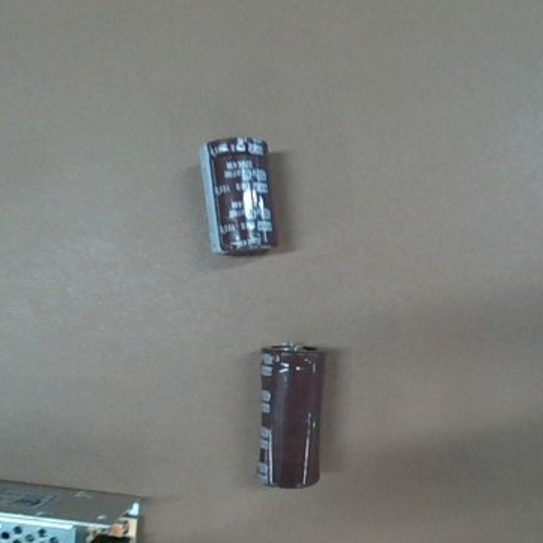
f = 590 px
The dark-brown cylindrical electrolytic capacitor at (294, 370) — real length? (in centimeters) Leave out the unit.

6.4

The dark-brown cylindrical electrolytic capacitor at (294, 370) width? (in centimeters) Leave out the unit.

2.5

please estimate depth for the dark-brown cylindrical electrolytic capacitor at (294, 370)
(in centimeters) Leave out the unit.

25.4

